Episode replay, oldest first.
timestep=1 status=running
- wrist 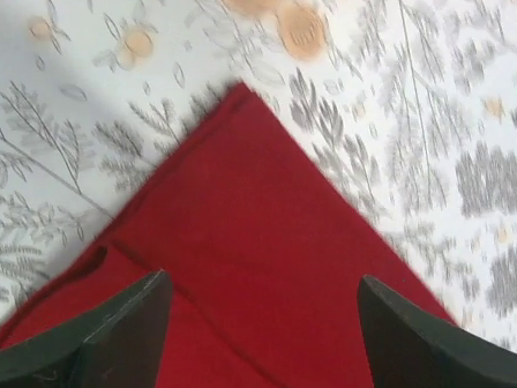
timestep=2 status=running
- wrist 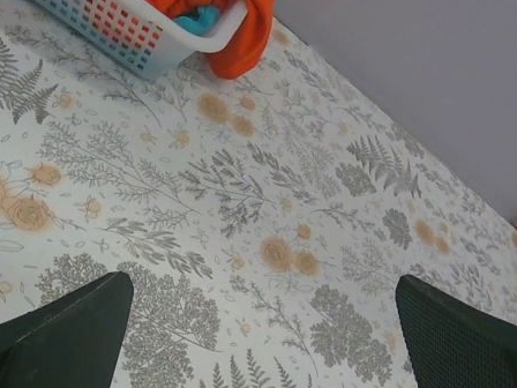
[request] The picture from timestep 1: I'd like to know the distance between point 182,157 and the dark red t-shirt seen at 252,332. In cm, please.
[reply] 11.3 cm.
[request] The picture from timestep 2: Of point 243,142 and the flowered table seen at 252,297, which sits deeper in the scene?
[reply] Point 243,142.
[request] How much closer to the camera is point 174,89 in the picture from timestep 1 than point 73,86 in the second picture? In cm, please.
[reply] 20.1 cm.
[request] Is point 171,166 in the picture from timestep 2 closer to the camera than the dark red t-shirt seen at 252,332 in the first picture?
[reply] No.
